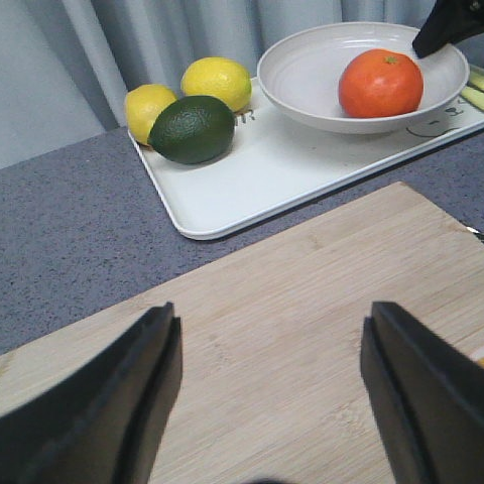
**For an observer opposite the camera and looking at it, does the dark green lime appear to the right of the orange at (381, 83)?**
Yes

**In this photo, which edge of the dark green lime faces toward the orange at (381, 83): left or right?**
Right

